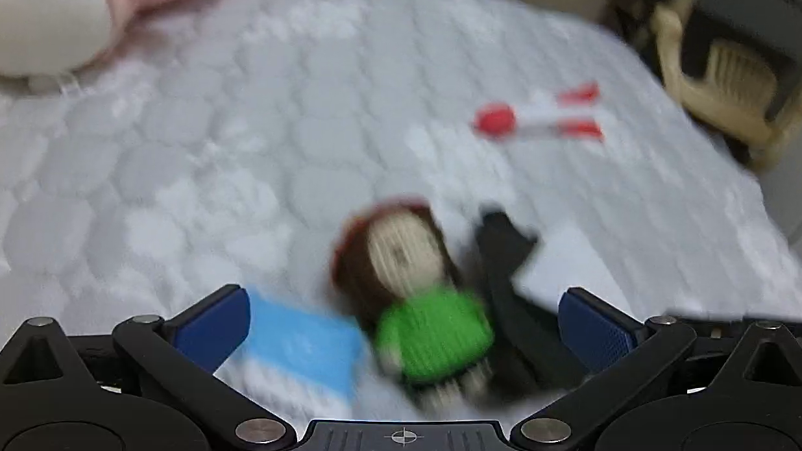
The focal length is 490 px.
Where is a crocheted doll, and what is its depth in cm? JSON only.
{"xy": [432, 334], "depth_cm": 26.8}
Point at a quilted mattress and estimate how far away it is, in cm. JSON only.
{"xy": [298, 94], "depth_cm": 48.3}
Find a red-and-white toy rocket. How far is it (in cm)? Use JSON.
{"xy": [565, 115], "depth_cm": 53.3}
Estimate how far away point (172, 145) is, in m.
0.377
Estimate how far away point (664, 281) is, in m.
0.398
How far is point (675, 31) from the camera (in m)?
0.861
